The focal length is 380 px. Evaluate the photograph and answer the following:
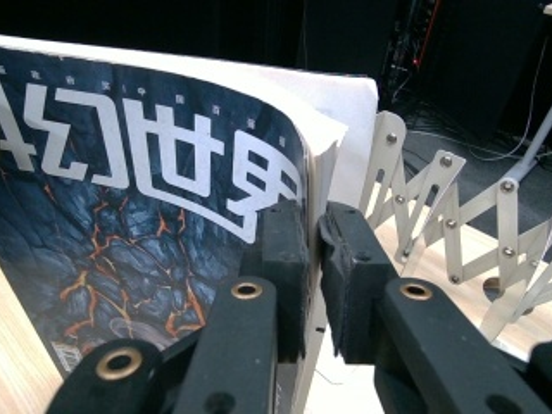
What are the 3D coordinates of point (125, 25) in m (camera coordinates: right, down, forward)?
(-0.555, -0.669, 1.370)

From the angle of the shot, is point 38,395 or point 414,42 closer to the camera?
point 38,395

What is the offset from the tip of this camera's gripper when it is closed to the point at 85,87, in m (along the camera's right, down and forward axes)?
(-0.067, -0.043, 0.000)

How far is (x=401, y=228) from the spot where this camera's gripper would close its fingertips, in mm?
280

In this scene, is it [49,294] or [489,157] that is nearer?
[49,294]

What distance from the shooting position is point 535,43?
1.424 m

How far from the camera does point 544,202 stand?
64.47 inches

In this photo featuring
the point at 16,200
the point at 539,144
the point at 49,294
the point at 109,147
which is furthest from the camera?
the point at 539,144

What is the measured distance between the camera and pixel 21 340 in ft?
1.046

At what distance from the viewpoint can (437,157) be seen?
1.020 ft

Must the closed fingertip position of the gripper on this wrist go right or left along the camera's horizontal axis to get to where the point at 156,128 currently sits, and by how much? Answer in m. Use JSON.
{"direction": "left", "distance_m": 0.047}

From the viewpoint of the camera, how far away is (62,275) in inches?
7.36

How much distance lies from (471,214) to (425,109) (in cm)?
207.5

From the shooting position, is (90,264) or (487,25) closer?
(90,264)

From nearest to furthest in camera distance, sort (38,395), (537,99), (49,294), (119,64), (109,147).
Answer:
(119,64)
(109,147)
(49,294)
(38,395)
(537,99)

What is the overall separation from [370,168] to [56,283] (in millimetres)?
265

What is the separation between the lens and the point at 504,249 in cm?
30.9

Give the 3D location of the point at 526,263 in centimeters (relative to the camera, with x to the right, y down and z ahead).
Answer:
(20.1, 4.5, 29.8)

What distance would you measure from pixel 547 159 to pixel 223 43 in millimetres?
1729

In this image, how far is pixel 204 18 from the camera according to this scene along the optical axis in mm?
1552

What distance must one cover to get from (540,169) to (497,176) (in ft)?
0.954

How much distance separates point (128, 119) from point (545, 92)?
2.247 metres

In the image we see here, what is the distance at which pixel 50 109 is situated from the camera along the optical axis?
124 mm

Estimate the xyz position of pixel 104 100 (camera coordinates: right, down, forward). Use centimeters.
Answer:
(-5.3, -3.3, 11.6)

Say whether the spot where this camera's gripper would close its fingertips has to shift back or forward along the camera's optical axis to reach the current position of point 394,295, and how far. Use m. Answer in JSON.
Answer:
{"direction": "back", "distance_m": 0.047}

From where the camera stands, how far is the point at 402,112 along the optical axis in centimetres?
211.4

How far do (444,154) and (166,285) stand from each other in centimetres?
24.6
